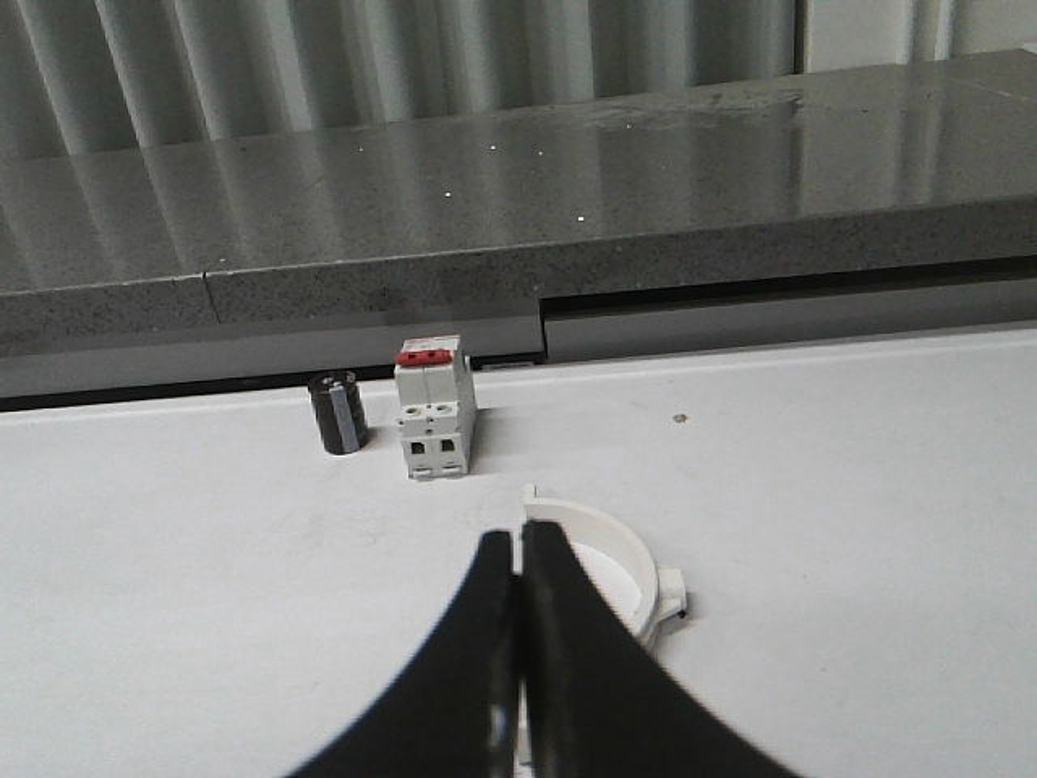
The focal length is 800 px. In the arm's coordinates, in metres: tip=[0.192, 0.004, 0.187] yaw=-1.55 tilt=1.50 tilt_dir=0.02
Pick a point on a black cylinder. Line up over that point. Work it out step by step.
Black cylinder: at (332, 389)
Where the gripper would land: below the picture
Gap right in the picture ≈ -0.133 m
Gap up in the picture ≈ 0.351 m
Picture right, in the arm's axes = (cos(yaw), sin(yaw)) = (cos(-1.55), sin(-1.55)) = (0.021, -1.000)
Picture up, in the arm's axes = (-sin(yaw), cos(yaw)) = (1.000, 0.021)
Move = gap right * picture right + gap up * picture up = -0.133 * (0.021, -1.000) + 0.351 * (1.000, 0.021) = (0.348, 0.140) m
New position = tip + move = (0.192, 0.004) + (0.348, 0.140) = (0.540, 0.144) m
Distance to move = sqrt(0.348^2 + 0.140^2) = 0.375 m
Lined up before moving (within 0.02 m)? 0.375 >= 0.02, so no
